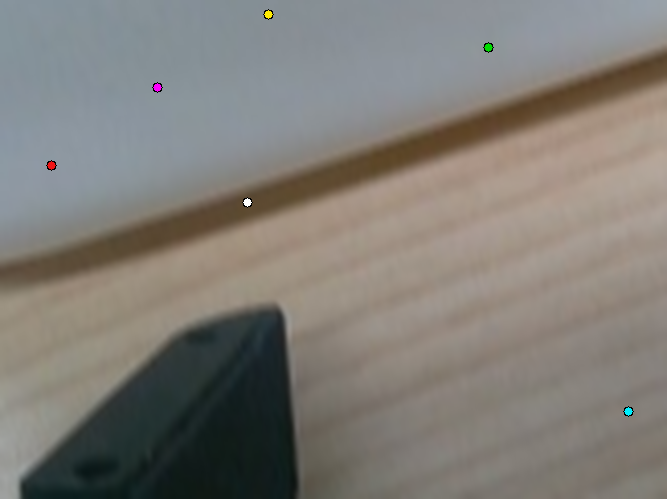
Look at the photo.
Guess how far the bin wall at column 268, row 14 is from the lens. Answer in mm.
Approximately 99 millimeters
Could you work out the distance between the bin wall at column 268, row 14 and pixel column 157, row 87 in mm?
Approximately 15 millimeters
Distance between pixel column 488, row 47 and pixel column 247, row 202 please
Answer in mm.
Approximately 41 millimeters
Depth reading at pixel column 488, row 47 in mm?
Approximately 112 millimeters
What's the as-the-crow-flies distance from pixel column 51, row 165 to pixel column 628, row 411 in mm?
Approximately 73 millimeters
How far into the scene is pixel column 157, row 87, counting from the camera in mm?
Approximately 103 millimeters
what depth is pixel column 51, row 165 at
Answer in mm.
Approximately 109 millimeters
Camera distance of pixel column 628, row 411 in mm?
Approximately 104 millimeters
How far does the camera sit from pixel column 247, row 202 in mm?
Approximately 131 millimeters
